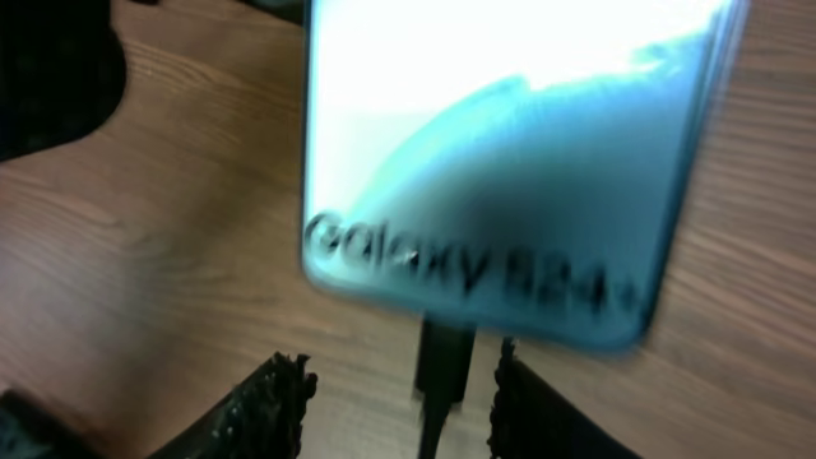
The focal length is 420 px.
Say whether the phone near (505, 114) is less than 4 inches from the pincer tips. Yes.
